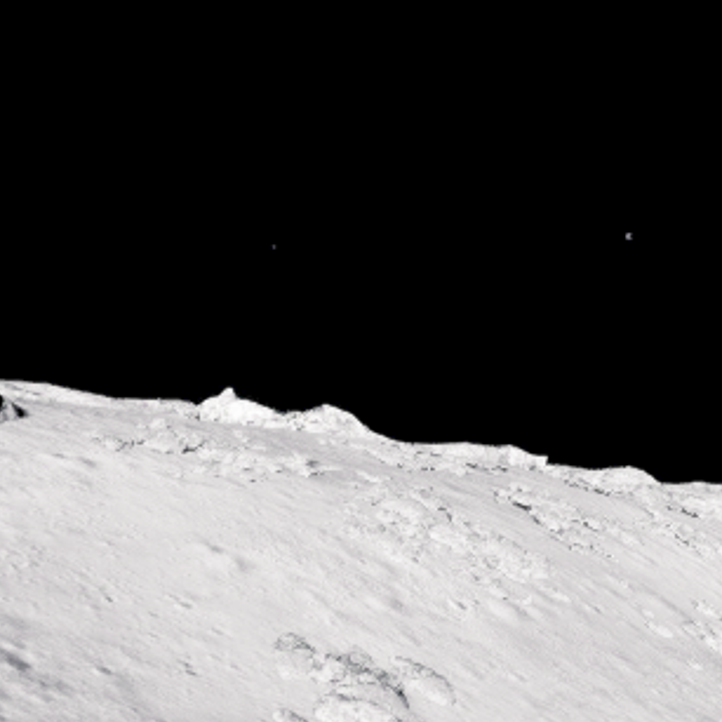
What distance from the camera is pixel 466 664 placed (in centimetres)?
1917

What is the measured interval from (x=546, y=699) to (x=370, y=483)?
15.5 m

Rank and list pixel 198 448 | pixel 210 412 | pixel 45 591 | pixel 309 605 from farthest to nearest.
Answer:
pixel 210 412
pixel 198 448
pixel 309 605
pixel 45 591

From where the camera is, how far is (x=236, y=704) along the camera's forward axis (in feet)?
47.4

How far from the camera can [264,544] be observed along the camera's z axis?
2349cm

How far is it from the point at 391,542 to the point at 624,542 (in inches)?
667

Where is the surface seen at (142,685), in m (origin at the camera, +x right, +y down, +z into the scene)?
(-4.32, 6.48, 14.16)

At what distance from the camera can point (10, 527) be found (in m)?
20.4

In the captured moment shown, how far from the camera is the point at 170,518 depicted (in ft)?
78.5

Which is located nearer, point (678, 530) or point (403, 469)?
point (403, 469)

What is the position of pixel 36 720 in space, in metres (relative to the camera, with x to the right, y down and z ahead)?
(-5.49, 6.14, 12.05)

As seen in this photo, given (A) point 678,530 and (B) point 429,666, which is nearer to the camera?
(B) point 429,666

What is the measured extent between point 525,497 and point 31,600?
25.2 metres

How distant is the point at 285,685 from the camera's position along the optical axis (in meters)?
15.7

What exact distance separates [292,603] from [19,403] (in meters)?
20.4

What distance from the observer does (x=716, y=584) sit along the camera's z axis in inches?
1417

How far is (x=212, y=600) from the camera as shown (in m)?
18.9

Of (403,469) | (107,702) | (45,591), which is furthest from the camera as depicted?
(403,469)

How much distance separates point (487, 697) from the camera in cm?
1775

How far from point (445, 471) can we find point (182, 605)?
23174 millimetres

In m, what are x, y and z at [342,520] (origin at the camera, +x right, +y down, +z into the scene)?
(-0.68, 6.09, 27.22)

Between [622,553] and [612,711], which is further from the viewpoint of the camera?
[622,553]

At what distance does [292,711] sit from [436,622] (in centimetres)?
745
